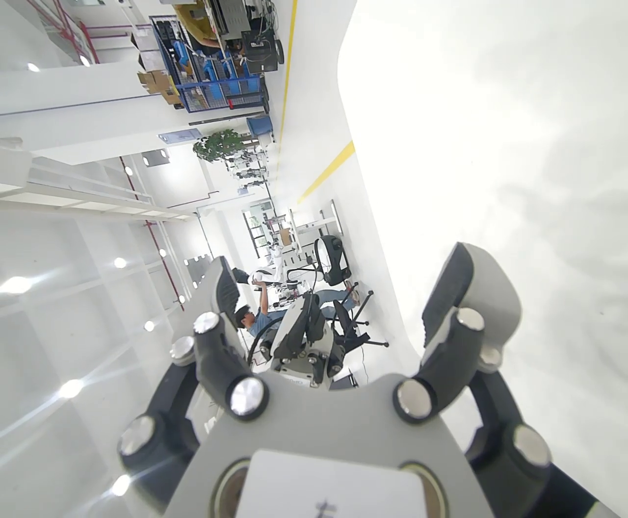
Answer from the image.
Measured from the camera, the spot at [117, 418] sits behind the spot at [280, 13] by 0.93 m.
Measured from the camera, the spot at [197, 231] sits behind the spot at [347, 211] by 3.78 m.
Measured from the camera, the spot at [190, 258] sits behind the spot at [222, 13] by 3.50 m.
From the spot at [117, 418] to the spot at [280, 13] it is 6.09 m.
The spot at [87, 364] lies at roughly 3.34 m from the camera.
